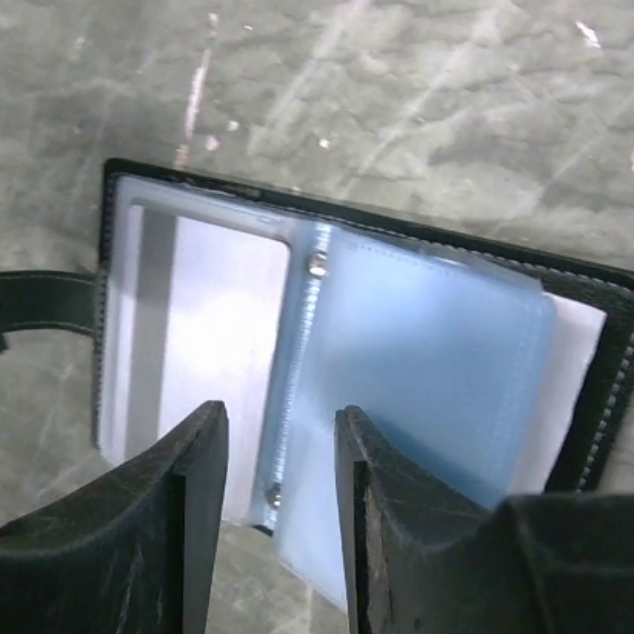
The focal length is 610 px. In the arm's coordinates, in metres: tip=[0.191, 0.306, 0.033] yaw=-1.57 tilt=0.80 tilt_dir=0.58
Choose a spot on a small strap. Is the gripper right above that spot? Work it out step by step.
Small strap: pixel (40, 300)
Going straight down, the gripper lands at: (317, 396)
Offset right in the picture ≈ -0.093 m
Offset up in the picture ≈ 0.019 m
Picture right, in the arm's axes = (cos(yaw), sin(yaw)) = (cos(-1.57), sin(-1.57)) = (0.001, -1.000)
Picture up, in the arm's axes = (-sin(yaw), cos(yaw)) = (1.000, 0.001)
Move = offset right × picture right + offset up × picture up = -0.093 × (0.001, -1.000) + 0.019 × (1.000, 0.001) = (0.019, 0.093) m
Goal = tip + move = (0.191, 0.306) + (0.019, 0.093) = (0.210, 0.399) m
Length of the move = √(0.019² + 0.093²) = 0.095 m
Lined up (within 0.02 m)? 0.095 ≥ 0.02, so no
